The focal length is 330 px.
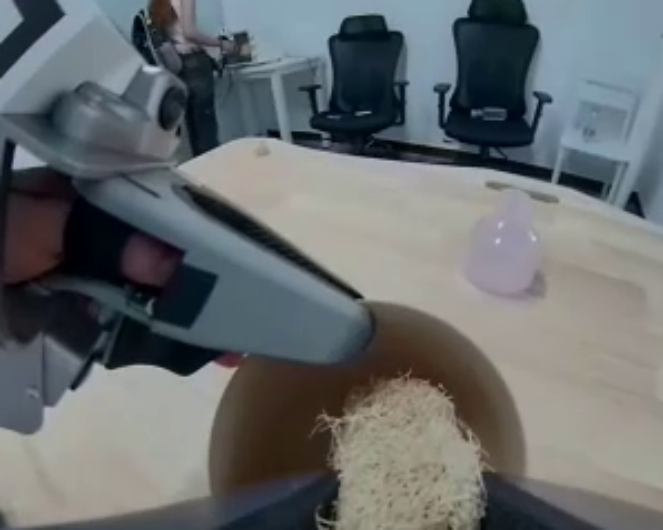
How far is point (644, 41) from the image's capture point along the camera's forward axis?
4.048 feet

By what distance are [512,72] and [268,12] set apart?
1.977 m

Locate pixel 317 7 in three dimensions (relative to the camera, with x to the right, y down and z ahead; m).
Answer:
(-0.186, -1.919, 2.294)

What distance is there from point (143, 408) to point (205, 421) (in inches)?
2.66

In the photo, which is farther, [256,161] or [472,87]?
[472,87]

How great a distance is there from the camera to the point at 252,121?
9.367 ft

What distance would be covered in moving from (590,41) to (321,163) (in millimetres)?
2012

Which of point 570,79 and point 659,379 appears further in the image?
point 570,79

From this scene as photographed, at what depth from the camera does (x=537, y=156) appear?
1962mm

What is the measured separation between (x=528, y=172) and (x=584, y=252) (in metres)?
2.007

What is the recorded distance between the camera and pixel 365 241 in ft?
1.338

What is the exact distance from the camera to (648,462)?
14.2cm

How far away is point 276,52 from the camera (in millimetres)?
2656

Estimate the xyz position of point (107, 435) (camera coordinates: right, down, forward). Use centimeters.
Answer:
(-20.0, 13.7, 25.3)

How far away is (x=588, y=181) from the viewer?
178.2 cm

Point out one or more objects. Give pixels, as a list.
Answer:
- brown wooden bowl [297,390]
- pale straw-coloured loofah scrubber [403,495]

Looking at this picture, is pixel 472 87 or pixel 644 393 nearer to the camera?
pixel 644 393

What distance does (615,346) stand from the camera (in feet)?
0.734
